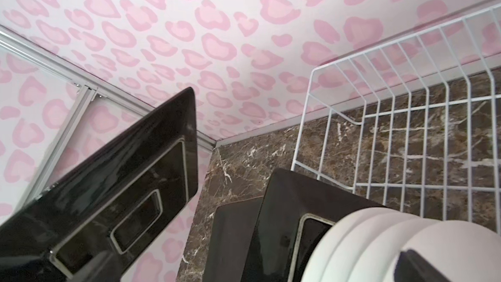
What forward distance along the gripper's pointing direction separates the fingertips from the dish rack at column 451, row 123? Around 289 mm forward.
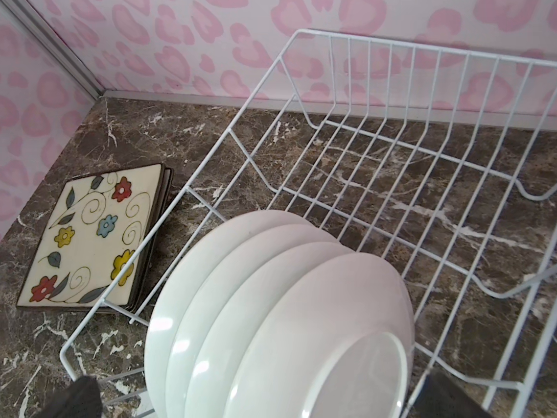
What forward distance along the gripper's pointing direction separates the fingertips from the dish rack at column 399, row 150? Around 355 mm forward.
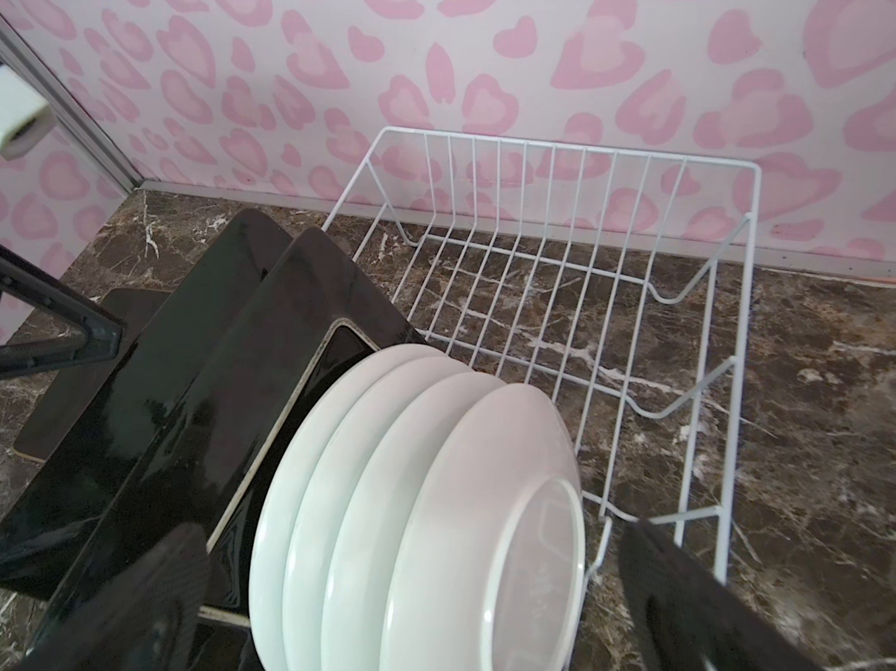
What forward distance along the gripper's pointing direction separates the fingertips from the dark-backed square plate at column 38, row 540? Around 61 mm forward.
